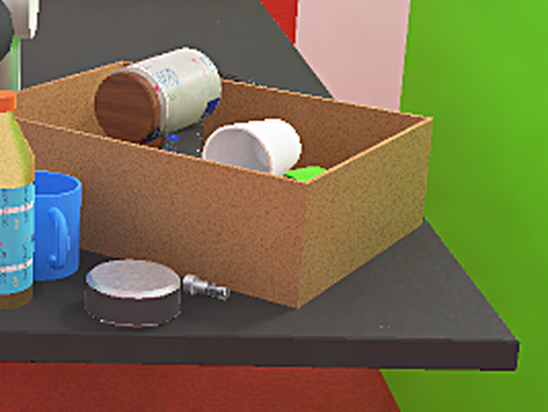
Input: Nearer to camera: the cup at x=251, y=150, or the can at x=132, y=294?
Output: the can
Input: Nearer to camera: the spot at pixel x=173, y=103, or the spot at pixel x=109, y=341?
Output: the spot at pixel x=109, y=341
Input: Nearer to camera: the spot at pixel x=196, y=244, or the spot at pixel x=540, y=191?
Output: the spot at pixel x=196, y=244
Input: The jar at x=157, y=97 is how far from the camera?
Output: 140 cm
Input: the depth at the spot at pixel x=163, y=83?
Output: 141 cm
Input: Find the depth of the spot at pixel x=89, y=144.
Output: 133 cm
Input: Estimate the distance that separates the jar at x=157, y=97 and the can at x=132, y=294.
Output: 29 cm
Input: Please report the distance between the lens and the spot at pixel x=198, y=201.
Output: 128 cm
